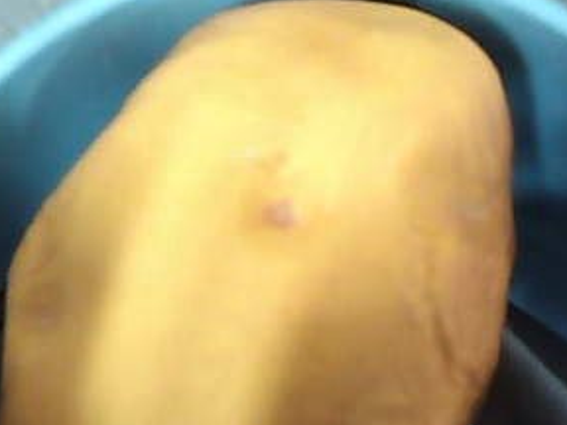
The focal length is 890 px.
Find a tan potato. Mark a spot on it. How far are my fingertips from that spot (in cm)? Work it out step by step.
Where the fingertips would meet: at (245, 309), depth ≈ 13.4 cm
Tan potato: at (258, 284), depth ≈ 8.7 cm
Forward = object depth - fingertip depth = 8.7 - 13.4 = -4.7 cm
Right of the fingertips ≈ 0.1 cm
Down from the fingertips ≈ -1.2 cm
Straight-line distance = sqrt(forward^2 + right^2 + down^2) = sqrt((-4.7)^2 + 0.1^2 + (-1.2)^2) = 4.9 cm
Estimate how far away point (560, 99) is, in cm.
12.2
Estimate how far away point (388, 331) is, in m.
0.089
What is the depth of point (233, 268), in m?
0.088
